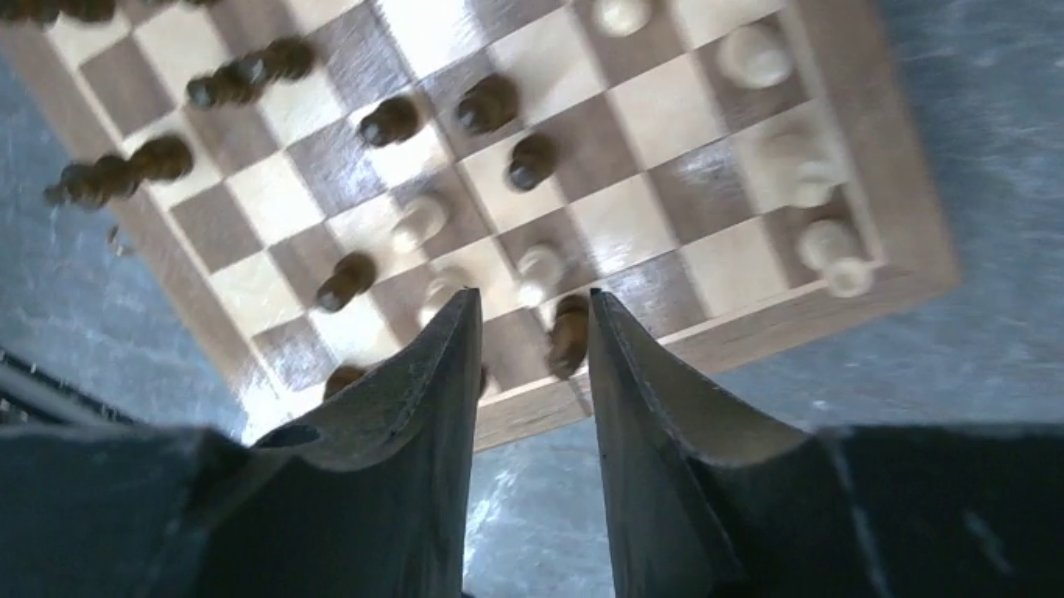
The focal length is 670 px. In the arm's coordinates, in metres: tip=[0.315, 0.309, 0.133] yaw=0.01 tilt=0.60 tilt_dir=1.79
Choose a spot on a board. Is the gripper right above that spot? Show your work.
Board: at (667, 223)
Spot straight below the gripper: (573, 197)
Error right in the image ≈ 0.034 m
Error up in the image ≈ -0.008 m
Image right, in the arm's axes = (cos(yaw), sin(yaw)) = (cos(0.01), sin(0.01)) = (1.000, 0.010)
Image up, in the arm's axes = (-sin(yaw), cos(yaw)) = (-0.010, 1.000)
Move = error right × image right + error up × image up = 0.034 × (1.000, 0.010) + (-0.008) × (-0.010, 1.000) = (0.034, -0.008) m
Goal = tip + move = (0.315, 0.309) + (0.034, -0.008) = (0.349, 0.301) m
Length of the move = √(0.034² + (-0.008)²) = 0.035 m
Lined up (within 0.02 m)? 0.035 ≥ 0.02, so no
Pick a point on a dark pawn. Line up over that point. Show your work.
Dark pawn: at (349, 279)
Spot straight below the gripper: (573, 197)
Error right in the image ≈ -0.080 m
Error up in the image ≈ -0.030 m
Image right, in the arm's axes = (cos(yaw), sin(yaw)) = (cos(0.01), sin(0.01)) = (1.000, 0.010)
Image up, in the arm's axes = (-sin(yaw), cos(yaw)) = (-0.010, 1.000)
Move = error right × image right + error up × image up = -0.080 × (1.000, 0.010) + (-0.030) × (-0.010, 1.000) = (-0.080, -0.031) m
Goal = tip + move = (0.315, 0.309) + (-0.080, -0.031) = (0.235, 0.278) m
Length of the move = √((-0.080)² + (-0.031)²) = 0.086 m
Lined up to begin with (within 0.02 m)? 0.086 ≥ 0.02, so no
